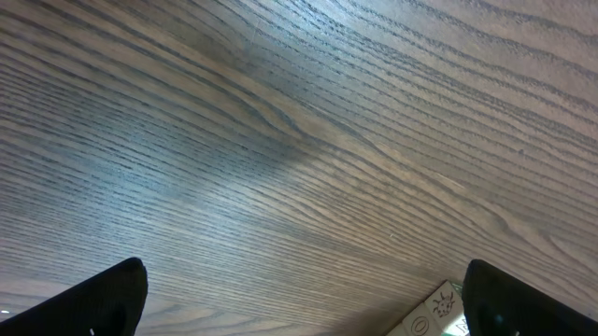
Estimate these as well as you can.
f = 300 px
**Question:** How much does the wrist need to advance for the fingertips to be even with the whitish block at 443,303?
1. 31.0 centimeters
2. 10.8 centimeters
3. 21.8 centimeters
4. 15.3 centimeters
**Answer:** 2.

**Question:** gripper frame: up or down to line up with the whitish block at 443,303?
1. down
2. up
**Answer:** 1.

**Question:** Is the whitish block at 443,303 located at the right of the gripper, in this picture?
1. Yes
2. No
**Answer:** 1.

